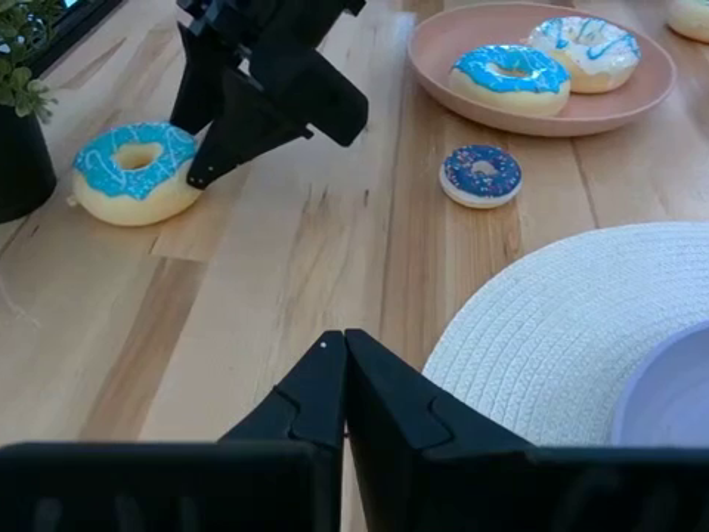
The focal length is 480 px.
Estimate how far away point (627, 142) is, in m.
0.330
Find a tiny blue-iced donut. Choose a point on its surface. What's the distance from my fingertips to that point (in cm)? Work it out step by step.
Where the fingertips would meet: pixel (347, 355), depth ≈ 11.0 cm
Tiny blue-iced donut: pixel (508, 76), depth ≈ 32.5 cm
Ahead = object depth - fingertip depth = 32.5 - 11.0 = 21.5 cm
Right of the fingertips ≈ 13.0 cm
Down from the fingertips ≈ -15.3 cm
Distance = sqrt(ahead^2 + right^2 + down^2) = sqrt(21.5^2 + 13.0^2 + (-15.3)^2) = 29.4 cm
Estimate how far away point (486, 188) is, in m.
0.283
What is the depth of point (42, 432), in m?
0.208
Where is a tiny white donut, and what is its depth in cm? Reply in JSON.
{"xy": [587, 43], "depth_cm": 35.2}
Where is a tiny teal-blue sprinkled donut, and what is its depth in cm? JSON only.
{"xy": [117, 182], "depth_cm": 27.7}
